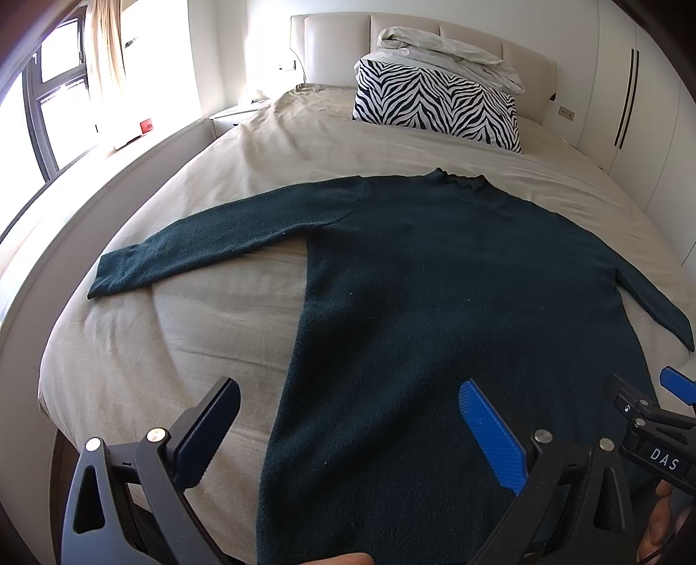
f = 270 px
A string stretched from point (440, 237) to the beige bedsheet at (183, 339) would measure 31 centimeters.
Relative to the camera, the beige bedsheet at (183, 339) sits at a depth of 22 centimeters.
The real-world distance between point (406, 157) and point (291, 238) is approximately 35 centimeters.
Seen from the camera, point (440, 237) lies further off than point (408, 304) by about 6 centimeters.
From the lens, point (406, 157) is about 50 centimeters away.
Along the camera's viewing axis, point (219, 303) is 25 centimeters out.
